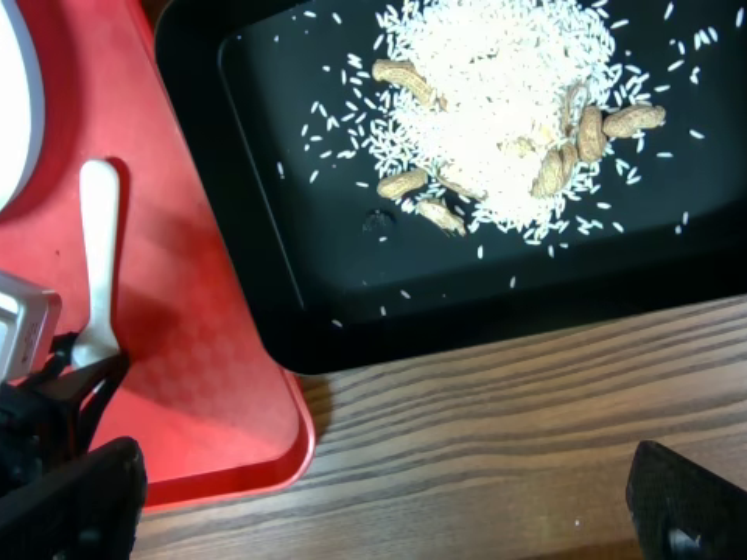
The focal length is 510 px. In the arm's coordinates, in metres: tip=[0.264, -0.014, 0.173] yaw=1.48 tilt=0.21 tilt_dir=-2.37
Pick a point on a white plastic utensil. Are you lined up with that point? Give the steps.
White plastic utensil: pixel (95, 347)
Going straight down, the gripper lands at: (442, 246)
Gap right in the image ≈ -0.217 m
Gap up in the image ≈ -0.074 m
Image right, in the arm's axes = (cos(yaw), sin(yaw)) = (cos(1.48), sin(1.48)) = (0.091, 0.996)
Image up, in the arm's axes = (-sin(yaw), cos(yaw)) = (-0.996, 0.091)
Move = gap right * image right + gap up * image up = -0.217 * (0.091, 0.996) + (-0.074) * (-0.996, 0.091) = (0.054, -0.223) m
Target = tip + move = (0.264, -0.014) + (0.054, -0.223) = (0.318, -0.237) m
Distance to move = sqrt(0.054^2 + (-0.223)^2) = 0.229 m
Lined up (within 0.02 m)? 0.229 >= 0.02, so no
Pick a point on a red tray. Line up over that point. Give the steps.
Red tray: pixel (209, 406)
Going straight down, the gripper lands at: (442, 246)
Gap right in the image ≈ -0.146 m
Gap up in the image ≈ -0.113 m
Image right, in the arm's axes = (cos(yaw), sin(yaw)) = (cos(1.48), sin(1.48)) = (0.091, 0.996)
Image up, in the arm's axes = (-sin(yaw), cos(yaw)) = (-0.996, 0.091)
Move = gap right * image right + gap up * image up = -0.146 * (0.091, 0.996) + (-0.113) * (-0.996, 0.091) = (0.099, -0.156) m
Target = tip + move = (0.264, -0.014) + (0.099, -0.156) = (0.363, -0.170) m
Distance to move = sqrt(0.099^2 + (-0.156)^2) = 0.185 m
Lined up before moving (within 0.02 m)? 0.185 >= 0.02, so no
